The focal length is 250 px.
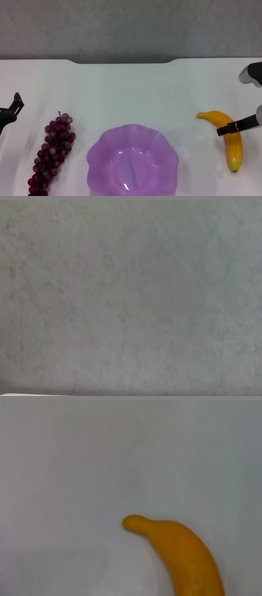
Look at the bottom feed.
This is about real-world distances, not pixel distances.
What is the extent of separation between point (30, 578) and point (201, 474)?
192 millimetres

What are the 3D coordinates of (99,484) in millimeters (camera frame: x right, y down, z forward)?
(-36, -15, 261)

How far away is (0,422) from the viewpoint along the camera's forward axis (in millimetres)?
306

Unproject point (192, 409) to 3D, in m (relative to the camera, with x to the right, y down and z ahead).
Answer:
(0.071, -0.109, 0.303)

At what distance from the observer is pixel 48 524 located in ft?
0.797

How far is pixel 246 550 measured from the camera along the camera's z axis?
224mm

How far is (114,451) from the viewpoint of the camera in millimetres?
280

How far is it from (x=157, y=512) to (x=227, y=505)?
2.68 inches

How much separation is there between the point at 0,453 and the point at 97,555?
0.168 metres

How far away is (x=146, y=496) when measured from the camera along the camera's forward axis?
0.252 m

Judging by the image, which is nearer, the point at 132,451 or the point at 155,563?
the point at 155,563

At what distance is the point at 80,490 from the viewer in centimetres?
25.9

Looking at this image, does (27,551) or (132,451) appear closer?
(27,551)

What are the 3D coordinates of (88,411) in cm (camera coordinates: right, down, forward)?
(-5.6, -10.7, 30.8)

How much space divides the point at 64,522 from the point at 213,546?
14.2 centimetres

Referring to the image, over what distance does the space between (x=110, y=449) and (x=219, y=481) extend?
0.122 meters

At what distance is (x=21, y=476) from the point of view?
0.270 m

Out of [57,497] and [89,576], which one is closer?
[89,576]

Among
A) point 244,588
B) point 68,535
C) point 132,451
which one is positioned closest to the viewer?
point 244,588

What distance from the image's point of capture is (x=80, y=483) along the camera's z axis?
0.862 feet

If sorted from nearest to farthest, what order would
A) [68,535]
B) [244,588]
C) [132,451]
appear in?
[244,588]
[68,535]
[132,451]

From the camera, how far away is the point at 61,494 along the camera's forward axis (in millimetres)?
258

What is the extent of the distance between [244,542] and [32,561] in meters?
0.194
